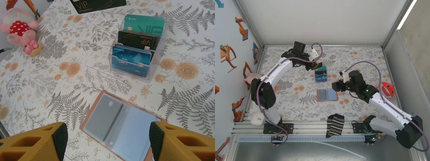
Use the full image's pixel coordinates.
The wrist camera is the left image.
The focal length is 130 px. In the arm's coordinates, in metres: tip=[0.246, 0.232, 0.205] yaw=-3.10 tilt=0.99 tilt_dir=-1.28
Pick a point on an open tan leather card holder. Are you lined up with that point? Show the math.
Open tan leather card holder: at (134, 129)
Spot straight below the gripper: (142, 140)
Offset right in the picture ≈ -0.012 m
Offset up in the picture ≈ 0.022 m
Picture right, in the arm's axes = (cos(yaw), sin(yaw)) = (cos(-3.10), sin(-3.10)) = (-0.999, -0.042)
Picture up, in the arm's axes = (-sin(yaw), cos(yaw)) = (0.042, -0.999)
Move = offset right × picture right + offset up × picture up = -0.012 × (-0.999, -0.042) + 0.022 × (0.042, -0.999) = (0.013, -0.021) m
New position = tip + move = (0.246, 0.232) + (0.013, -0.021) = (0.259, 0.211) m
Length of the move = √(0.013² + (-0.021)²) = 0.025 m
Lined up (within 0.02 m)? 0.025 ≥ 0.02, so no
